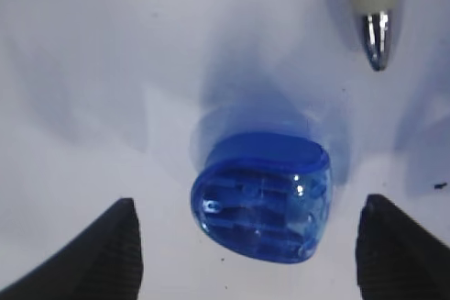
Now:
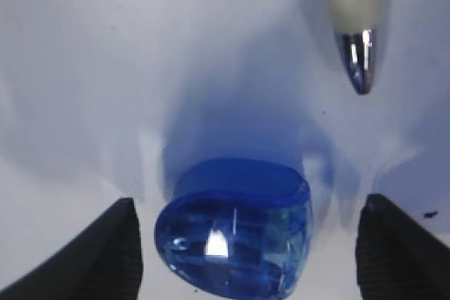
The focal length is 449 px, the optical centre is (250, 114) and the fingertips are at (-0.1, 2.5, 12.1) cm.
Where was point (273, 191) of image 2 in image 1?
[297, 160]
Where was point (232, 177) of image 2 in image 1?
[259, 149]
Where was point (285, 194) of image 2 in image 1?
[308, 162]
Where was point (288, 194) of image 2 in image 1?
[310, 162]
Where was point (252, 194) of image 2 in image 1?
[278, 162]
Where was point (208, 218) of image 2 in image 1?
[238, 184]
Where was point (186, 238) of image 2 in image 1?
[218, 202]
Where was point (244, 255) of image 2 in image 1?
[269, 218]
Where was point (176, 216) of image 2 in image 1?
[210, 181]
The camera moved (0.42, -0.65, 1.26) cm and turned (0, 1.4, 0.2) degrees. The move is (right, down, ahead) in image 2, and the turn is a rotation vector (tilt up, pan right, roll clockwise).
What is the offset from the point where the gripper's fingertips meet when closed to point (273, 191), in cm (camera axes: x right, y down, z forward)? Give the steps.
Match in image 1: (297, 160)
Lens distortion: small
With the camera's turn undone = (297, 160) rotated by (0, -1.4, -0.2) degrees = (286, 160)
Disparity in y = 160 - 191 = -31 px
Pixels from centre = 160 - 114 = 46 px
Depth = (focal length × move down - pixels from centre × move ahead) / disparity = (449 × (-0.65) - 46 × 1.26) / (-31) = (-291.85 - 57.96) / (-31) = -349.81 / (-31) = 11.3 cm
Right of the camera = (x - centre x) × depth / focal length = (273 - 250) × 11.3 / 449 = 0.6 cm
Down from the camera = (y - centre y) × depth / focal length = (191 - 114) × 11.3 / 449 = 1.9 cm
Offset = (right, down, depth) - fingertips = (0.6, 1.9, 11.3) - (-0.1, 2.5, 12.1) = (0.7, -0.6, -0.8) cm
Would the fingertips close on that exact spot? yes
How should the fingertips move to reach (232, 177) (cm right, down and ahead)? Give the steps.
Match in image 1: (259, 149)
Lens distortion: small
With the camera's turn undone = (259, 149) rotated by (0, -1.4, -0.2) degrees = (248, 149)
Disparity in y = 149 - 177 = -28 px
Pixels from centre = 149 - 114 = 35 px
Depth = (focal length × move down - pixels from centre × move ahead) / disparity = (449 × (-0.65) - 35 × 1.26) / (-28) = (-291.85 - 44.1) / (-28) = -335.95 / (-28) = 12.0 cm
Right of the camera = (x - centre x) × depth / focal length = (232 - 250) × 12.0 / 449 = -0.5 cm
Down from the camera = (y - centre y) × depth / focal length = (177 - 114) × 12.0 / 449 = 1.7 cm
Offset = (right, down, depth) - fingertips = (-0.5, 1.7, 12.0) - (-0.1, 2.5, 12.1) = (-0.4, -0.8, -0.1) cm
Would the fingertips close on that exact spot? yes
